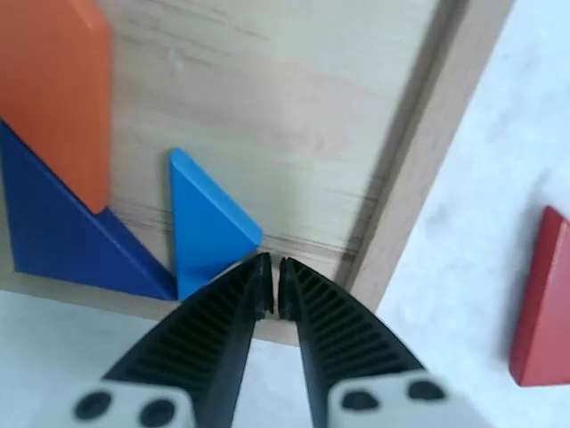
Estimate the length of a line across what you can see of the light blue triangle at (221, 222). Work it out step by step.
True span ~ 2.3 cm
Edge pixels: (171, 225), (253, 221)
Apparent span = sqrt((253 - 171)**2 + (225 - 221)**2) = 82 px
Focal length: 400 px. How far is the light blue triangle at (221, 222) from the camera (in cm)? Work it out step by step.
Depth = focal length * true span / apparent span = 400 * 2.3 / 82 = 11.2 cm
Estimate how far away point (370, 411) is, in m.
0.071
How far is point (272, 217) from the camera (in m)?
0.119
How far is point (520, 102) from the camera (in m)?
0.102
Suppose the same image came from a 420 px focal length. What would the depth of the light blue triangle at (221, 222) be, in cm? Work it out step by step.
Depth = focal length * true span / apparent span = 420 * 2.3 / 82 = 11.8 cm
